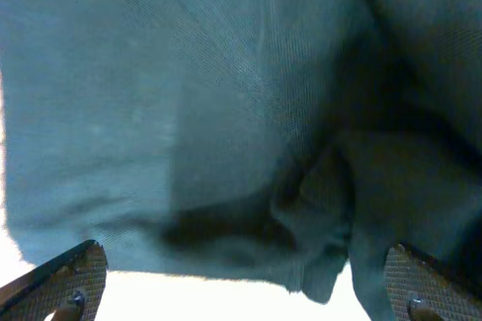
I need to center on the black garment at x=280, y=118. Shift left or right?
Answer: right
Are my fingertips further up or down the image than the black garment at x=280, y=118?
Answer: down
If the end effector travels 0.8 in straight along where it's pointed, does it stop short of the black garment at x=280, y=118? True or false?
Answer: true
